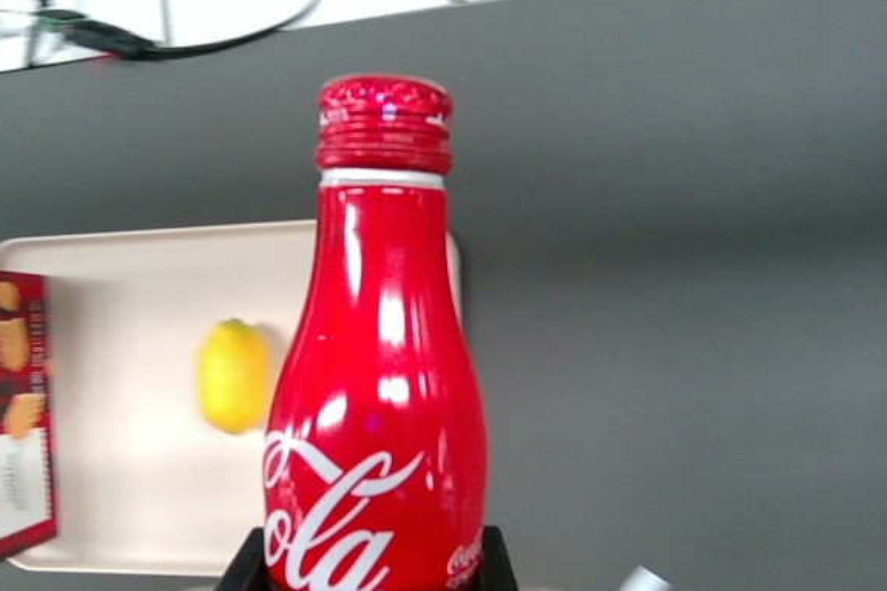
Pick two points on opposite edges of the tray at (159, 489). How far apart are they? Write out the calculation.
True size ≈ 27.1 cm
Edges: (148, 231), (169, 575)
Size in pixels = √((169 − 148)² + (575 − 231)²) = 345 px
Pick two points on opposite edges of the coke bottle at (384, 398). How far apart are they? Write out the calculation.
True size ≈ 4.3 cm
Edges: (273, 398), (478, 398)
Size in pixels = 478 − 273 = 205 px
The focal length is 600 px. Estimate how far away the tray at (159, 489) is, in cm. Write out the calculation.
Distance = focal length × true size ÷ size in pixels = 600 × 27.1 ÷ 345 = 47.1 cm
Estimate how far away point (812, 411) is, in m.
0.405
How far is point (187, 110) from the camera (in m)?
0.462
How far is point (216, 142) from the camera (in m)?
0.459
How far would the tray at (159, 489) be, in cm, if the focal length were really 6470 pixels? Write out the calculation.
Distance = focal length × true size ÷ size in pixels = 6470 × 27.1 ÷ 345 = 508.2 cm
